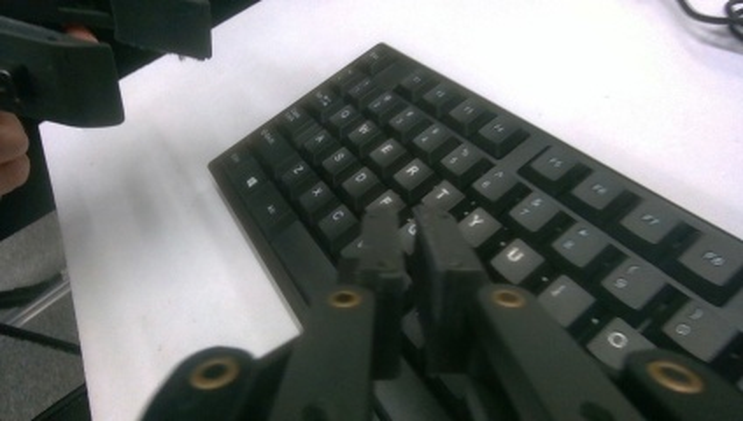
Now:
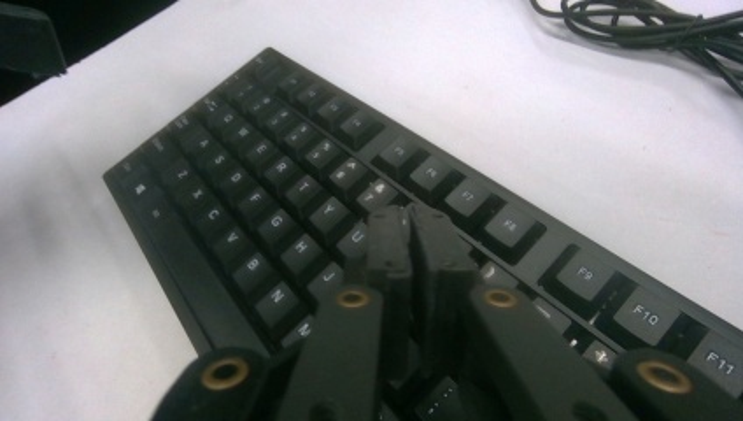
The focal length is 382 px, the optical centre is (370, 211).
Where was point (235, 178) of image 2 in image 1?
[359, 178]
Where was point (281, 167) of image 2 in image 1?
[412, 170]
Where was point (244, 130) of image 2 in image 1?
[364, 128]
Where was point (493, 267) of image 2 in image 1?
[695, 306]
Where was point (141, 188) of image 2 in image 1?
[252, 181]
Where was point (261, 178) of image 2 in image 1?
[390, 180]
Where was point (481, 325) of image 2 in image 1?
on the gripper
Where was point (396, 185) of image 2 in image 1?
[553, 200]
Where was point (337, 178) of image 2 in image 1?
[482, 187]
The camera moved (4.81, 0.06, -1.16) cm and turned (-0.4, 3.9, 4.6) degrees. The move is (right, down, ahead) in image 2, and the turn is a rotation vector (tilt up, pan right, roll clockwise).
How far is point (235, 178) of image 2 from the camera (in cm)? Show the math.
In image 1: (359, 178)
Lens distortion: small
With the camera's turn undone = (359, 178) rotated by (0.4, -3.9, -4.6) degrees = (330, 177)
Disparity in x = 330 - 235 = 95 px
Pixels from centre = 330 - 370 = -40 px
Depth = (focal length * move right - pixels from centre * move ahead) / disparity = (382 * 4.81 - (-40) * (-1.16)) / 95 = (1837.42 - 46.4) / 95 = 1791.02 / 95 = 18.9 cm
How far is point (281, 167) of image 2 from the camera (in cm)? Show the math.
In image 1: (412, 170)
Lens distortion: small
With the camera's turn undone = (412, 170) rotated by (0.4, -3.9, -4.6) degrees = (382, 165)
Disparity in x = 382 - 281 = 101 px
Pixels from centre = 382 - 370 = 12 px
Depth = (focal length * move right - pixels from centre * move ahead) / disparity = (382 * 4.81 - 12 * (-1.16)) / 101 = (1837.42 - (-13.92)) / 101 = 1851.34 / 101 = 18.3 cm
